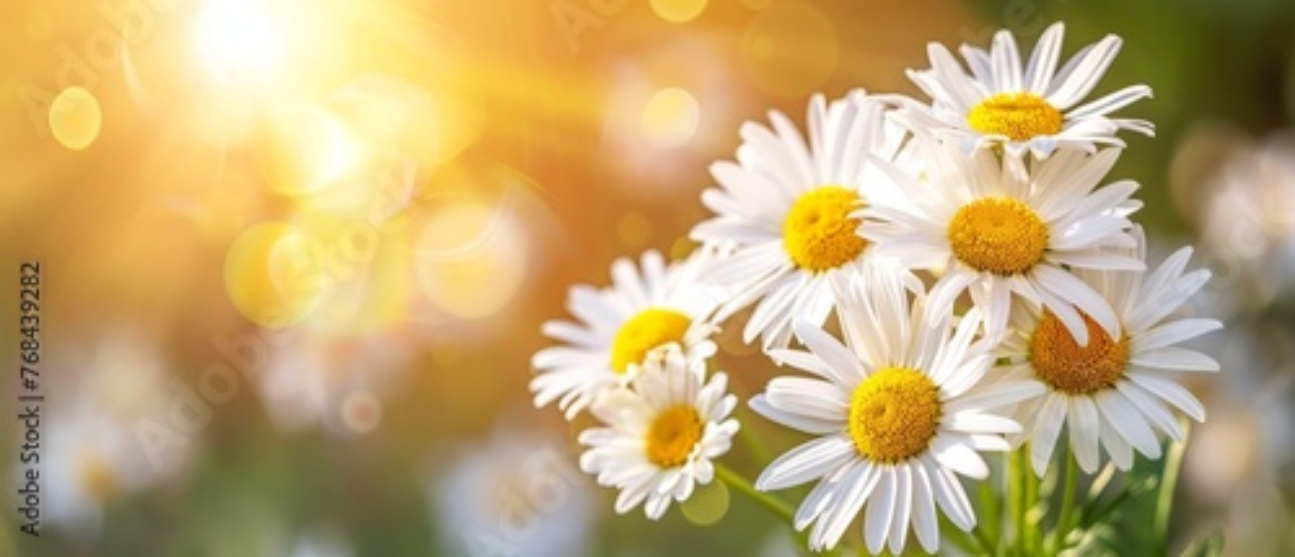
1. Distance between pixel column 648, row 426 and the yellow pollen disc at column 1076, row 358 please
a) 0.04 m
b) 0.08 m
b
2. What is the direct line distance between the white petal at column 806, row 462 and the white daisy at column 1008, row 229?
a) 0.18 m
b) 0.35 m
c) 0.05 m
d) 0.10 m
c
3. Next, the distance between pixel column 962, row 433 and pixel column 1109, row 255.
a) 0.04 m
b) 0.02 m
a
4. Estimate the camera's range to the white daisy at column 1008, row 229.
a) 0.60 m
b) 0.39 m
b
